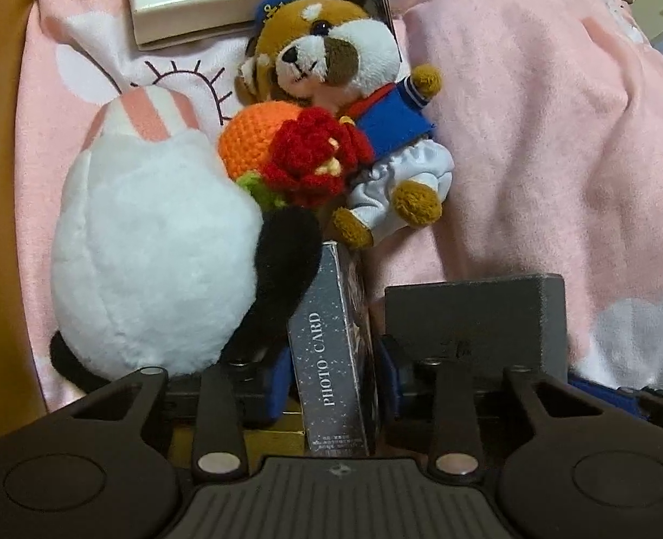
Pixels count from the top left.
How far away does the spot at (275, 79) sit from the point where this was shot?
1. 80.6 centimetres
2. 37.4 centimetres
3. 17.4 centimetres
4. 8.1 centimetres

3.

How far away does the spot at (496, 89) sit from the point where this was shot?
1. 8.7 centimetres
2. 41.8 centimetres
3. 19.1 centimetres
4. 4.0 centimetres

3.

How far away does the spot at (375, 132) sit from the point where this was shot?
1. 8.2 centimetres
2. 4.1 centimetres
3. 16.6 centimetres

3.

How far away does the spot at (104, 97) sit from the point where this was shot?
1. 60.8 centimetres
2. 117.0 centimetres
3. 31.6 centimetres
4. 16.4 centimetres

4.

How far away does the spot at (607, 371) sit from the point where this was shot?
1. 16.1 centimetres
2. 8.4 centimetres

1.

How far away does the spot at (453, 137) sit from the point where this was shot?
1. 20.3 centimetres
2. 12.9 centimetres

1.

